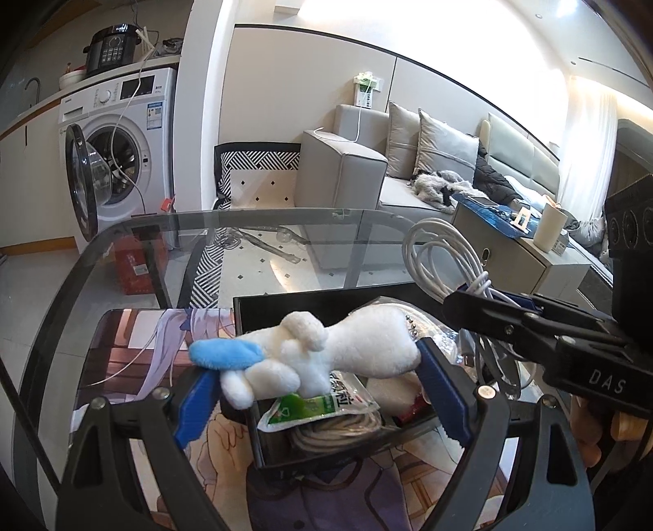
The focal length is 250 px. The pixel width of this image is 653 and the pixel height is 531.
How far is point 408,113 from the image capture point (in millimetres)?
1193

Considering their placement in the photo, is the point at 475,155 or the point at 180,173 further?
the point at 475,155

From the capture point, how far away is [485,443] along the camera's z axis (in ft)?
0.149

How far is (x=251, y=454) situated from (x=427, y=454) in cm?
14.2

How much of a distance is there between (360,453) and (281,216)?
44.5 cm

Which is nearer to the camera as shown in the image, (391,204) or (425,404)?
(425,404)

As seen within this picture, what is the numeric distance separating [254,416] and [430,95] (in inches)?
78.38

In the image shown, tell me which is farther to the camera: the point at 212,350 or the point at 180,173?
the point at 180,173

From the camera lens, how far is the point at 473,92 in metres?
1.375

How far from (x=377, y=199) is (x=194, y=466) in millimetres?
965

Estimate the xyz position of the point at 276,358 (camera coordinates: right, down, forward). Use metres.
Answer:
(-0.018, 0.032, 0.088)

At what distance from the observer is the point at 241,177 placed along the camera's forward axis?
1441 millimetres

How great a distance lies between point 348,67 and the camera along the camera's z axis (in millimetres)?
1164

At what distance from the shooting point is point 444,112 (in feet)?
4.760

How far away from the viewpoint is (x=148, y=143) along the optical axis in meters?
0.711

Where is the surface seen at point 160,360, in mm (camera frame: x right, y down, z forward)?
(-154, 83, 187)

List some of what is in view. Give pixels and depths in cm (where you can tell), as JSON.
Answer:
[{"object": "black box", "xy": [245, 310], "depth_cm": 17.7}, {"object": "green packet", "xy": [318, 408], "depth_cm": 12.8}, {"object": "printed mat", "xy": [134, 346], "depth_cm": 18.8}, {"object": "white plush toy", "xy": [326, 346], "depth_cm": 9.9}, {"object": "glass table", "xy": [122, 233]}, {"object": "coiled cord", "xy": [338, 429]}]

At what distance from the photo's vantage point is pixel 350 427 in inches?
4.89
